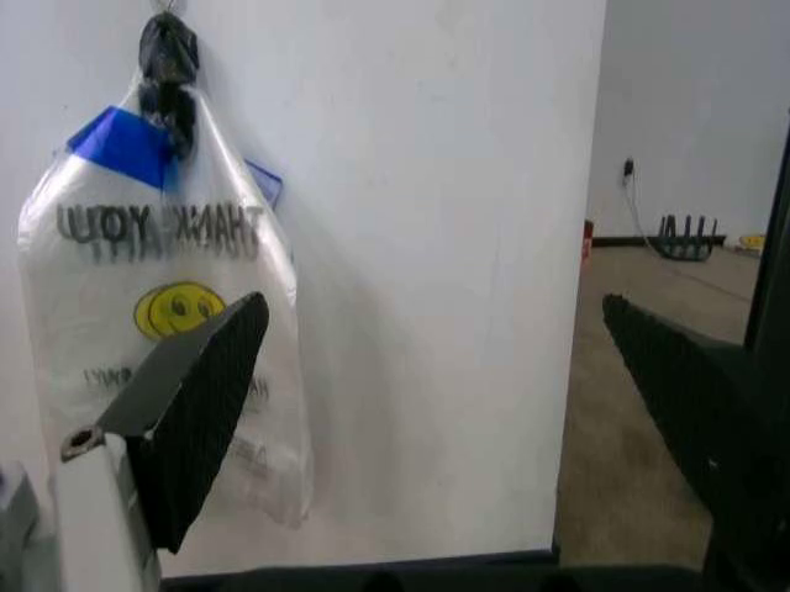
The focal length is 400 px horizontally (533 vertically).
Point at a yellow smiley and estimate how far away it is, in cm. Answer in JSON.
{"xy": [170, 308], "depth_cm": 48.1}
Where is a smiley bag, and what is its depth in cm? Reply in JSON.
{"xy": [149, 228], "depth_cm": 46.2}
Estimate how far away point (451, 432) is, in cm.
58.0
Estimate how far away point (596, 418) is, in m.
1.063
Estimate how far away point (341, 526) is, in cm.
59.7
